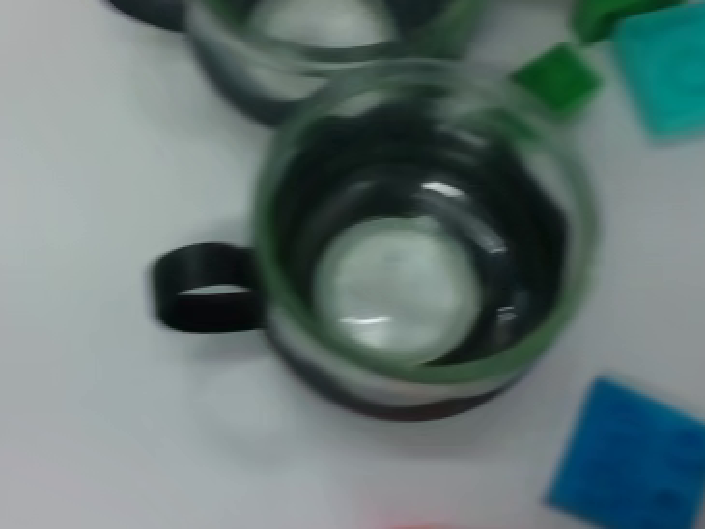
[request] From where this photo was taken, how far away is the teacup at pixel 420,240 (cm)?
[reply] about 30 cm
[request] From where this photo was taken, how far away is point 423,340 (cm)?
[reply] about 29 cm
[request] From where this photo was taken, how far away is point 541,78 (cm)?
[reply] about 31 cm
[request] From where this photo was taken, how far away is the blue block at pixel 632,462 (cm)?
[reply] about 28 cm
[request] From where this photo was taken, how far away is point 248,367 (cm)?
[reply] about 28 cm
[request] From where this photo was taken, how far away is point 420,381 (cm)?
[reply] about 24 cm
